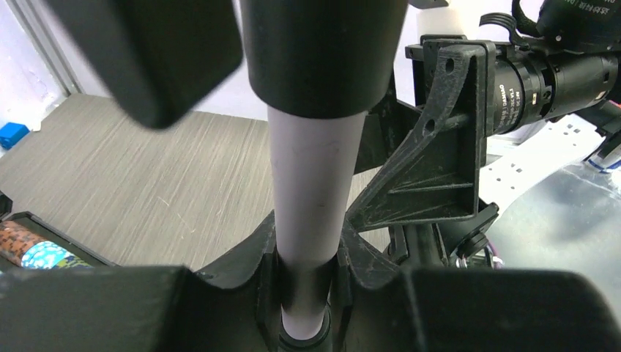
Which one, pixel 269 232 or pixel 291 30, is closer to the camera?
pixel 291 30

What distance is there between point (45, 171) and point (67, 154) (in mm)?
45

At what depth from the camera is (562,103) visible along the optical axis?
214mm

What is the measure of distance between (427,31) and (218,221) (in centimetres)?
40.6

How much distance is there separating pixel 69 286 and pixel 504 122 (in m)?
0.239

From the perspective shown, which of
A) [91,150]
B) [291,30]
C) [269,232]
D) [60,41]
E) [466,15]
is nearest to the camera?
[291,30]

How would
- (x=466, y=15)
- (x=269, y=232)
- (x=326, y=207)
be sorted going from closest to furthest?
(x=326, y=207) → (x=269, y=232) → (x=466, y=15)

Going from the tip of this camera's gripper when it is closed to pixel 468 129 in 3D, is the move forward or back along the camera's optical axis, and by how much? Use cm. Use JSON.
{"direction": "forward", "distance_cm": 2.5}

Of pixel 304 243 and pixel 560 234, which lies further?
pixel 560 234

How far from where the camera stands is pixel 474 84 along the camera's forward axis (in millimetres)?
160

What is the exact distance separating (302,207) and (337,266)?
0.023 metres

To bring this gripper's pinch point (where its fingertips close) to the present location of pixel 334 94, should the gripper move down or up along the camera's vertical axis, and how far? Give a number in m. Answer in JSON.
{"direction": "up", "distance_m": 0.032}

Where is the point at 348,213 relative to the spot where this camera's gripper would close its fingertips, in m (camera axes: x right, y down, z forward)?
(0.027, 0.005, 0.053)

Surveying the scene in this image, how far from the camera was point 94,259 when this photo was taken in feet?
1.285

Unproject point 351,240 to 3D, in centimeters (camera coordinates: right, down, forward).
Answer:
(1.3, 2.0, 10.0)

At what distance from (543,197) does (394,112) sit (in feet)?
1.643

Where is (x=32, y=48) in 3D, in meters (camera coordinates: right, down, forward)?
(-0.547, -0.253, 0.617)

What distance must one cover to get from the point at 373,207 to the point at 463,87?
83 millimetres

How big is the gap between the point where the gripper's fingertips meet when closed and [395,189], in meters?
0.070

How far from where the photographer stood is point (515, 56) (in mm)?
211

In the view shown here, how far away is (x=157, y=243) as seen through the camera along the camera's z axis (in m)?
0.474

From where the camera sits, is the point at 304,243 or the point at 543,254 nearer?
the point at 304,243

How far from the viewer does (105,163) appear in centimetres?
56.5

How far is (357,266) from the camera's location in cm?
7.9

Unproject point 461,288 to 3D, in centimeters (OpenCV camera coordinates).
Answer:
(1.6, 1.1, 3.2)

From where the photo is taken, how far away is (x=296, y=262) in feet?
0.299

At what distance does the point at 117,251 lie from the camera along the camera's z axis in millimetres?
460
